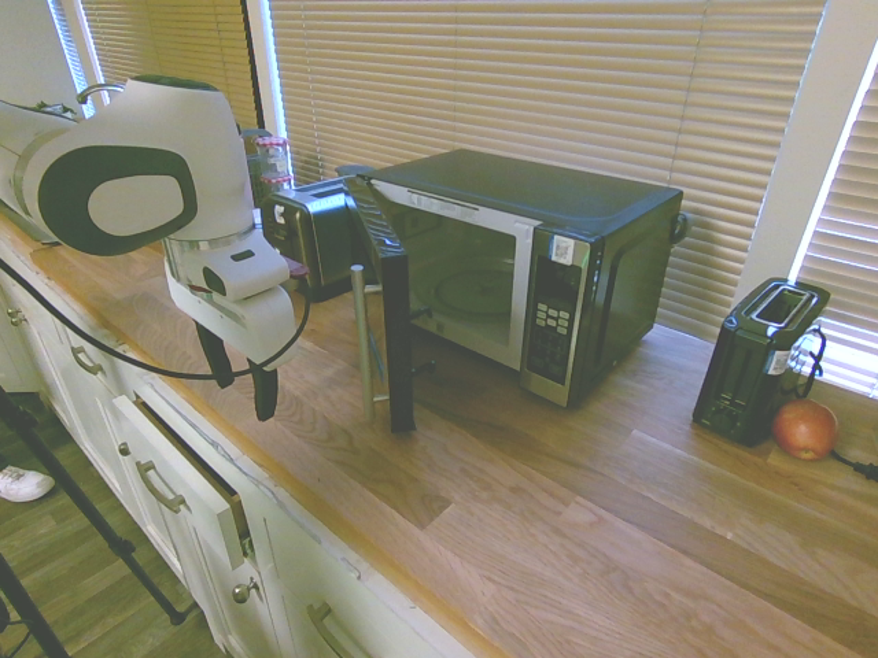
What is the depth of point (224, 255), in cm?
49.8
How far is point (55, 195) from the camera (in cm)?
38.7
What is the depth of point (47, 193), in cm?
38.7
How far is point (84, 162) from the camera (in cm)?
38.9
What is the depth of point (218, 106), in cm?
45.7
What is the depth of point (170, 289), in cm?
61.6
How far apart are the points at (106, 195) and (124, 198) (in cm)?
1.2
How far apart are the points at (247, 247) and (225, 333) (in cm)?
10.1
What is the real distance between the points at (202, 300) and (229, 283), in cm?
11.0
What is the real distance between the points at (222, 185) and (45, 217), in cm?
13.4
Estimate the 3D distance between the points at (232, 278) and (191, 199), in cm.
7.4
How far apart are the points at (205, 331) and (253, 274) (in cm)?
16.6
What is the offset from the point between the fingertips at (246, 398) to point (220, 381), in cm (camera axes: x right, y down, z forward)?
-3.6, -1.8, 1.2
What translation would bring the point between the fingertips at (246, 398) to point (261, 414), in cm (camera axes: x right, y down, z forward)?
3.0, 1.3, -3.8
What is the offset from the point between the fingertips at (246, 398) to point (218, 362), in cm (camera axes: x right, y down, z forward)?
-3.3, -4.2, 0.0
